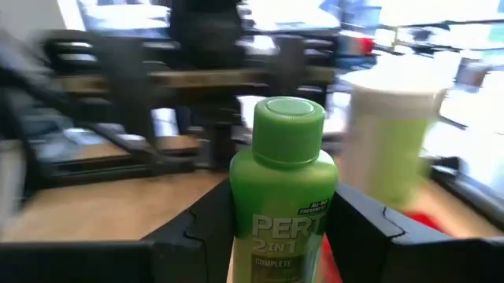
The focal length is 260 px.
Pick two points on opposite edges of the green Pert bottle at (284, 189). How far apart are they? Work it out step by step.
Actual span: about 3.3 cm
Edge pixels: (232, 189), (334, 189)
Apparent span = 334 - 232 = 102 px
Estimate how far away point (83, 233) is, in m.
0.387
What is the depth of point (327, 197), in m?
0.080
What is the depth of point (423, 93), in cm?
25.9
